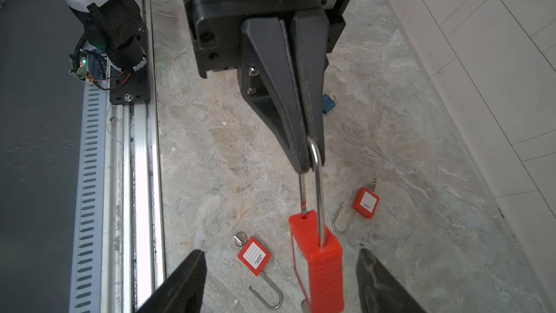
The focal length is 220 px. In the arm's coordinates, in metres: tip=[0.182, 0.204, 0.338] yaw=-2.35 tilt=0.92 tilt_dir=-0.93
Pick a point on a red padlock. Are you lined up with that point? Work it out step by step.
Red padlock: at (317, 262)
Where the gripper would land if lowered vertically: (236, 253)
Offset right in the picture ≈ 0.028 m
Offset up in the picture ≈ -0.001 m
Picture right, in the arm's axes = (cos(yaw), sin(yaw)) = (cos(-2.35), sin(-2.35)) = (-0.703, -0.711)
Picture up, in the arm's axes = (-sin(yaw), cos(yaw)) = (0.711, -0.703)
Move = offset right × picture right + offset up × picture up = 0.028 × (-0.703, -0.711) + (-0.001) × (0.711, -0.703) = (-0.020, -0.019) m
Goal = tip + move = (0.182, 0.204) + (-0.020, -0.019) = (0.162, 0.185) m
Distance to move = √((-0.020)² + (-0.019)²) = 0.028 m
Lined up (within 0.02 m)? 0.028 ≥ 0.02, so no
